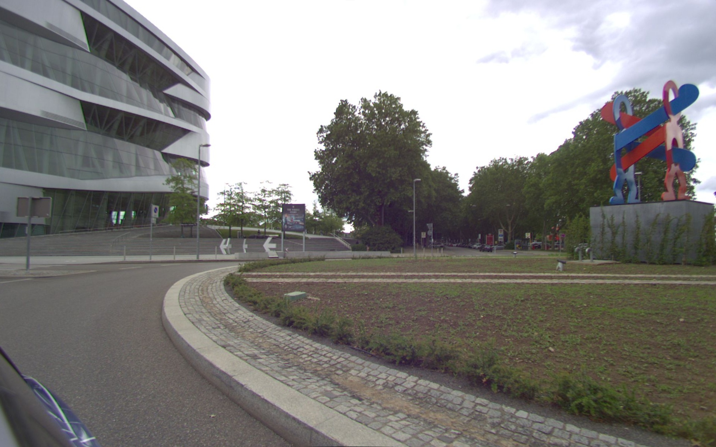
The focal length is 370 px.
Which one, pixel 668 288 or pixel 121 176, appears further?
pixel 121 176

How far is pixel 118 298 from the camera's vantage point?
8.36 meters

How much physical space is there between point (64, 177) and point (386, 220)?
53.6 m

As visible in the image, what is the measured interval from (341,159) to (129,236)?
1403 inches

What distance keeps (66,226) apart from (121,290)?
244ft

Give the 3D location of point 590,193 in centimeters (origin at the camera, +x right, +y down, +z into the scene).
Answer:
(3223, -380, 5033)

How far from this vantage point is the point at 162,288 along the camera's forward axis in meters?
9.83

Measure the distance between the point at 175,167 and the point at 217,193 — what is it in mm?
12244

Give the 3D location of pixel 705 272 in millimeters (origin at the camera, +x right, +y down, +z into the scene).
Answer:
(10139, 1409, 10689)

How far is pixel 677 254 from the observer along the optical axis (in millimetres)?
13393

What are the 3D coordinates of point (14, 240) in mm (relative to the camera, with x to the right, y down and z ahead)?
(-46373, 2363, 51110)

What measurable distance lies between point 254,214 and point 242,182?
6044 millimetres

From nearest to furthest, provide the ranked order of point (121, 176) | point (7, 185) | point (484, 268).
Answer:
point (484, 268) → point (7, 185) → point (121, 176)

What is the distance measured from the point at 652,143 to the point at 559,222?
59.7 meters

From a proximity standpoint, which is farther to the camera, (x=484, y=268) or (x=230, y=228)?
(x=230, y=228)

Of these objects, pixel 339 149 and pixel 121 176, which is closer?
pixel 339 149

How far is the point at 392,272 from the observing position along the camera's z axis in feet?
38.6

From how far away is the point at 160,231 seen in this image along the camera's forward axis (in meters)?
70.0

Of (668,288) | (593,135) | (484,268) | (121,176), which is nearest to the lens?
(668,288)

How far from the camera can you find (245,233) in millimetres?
79817

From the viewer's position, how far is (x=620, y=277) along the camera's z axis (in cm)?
954

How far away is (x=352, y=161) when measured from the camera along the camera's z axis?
167ft

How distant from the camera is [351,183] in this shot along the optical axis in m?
50.8
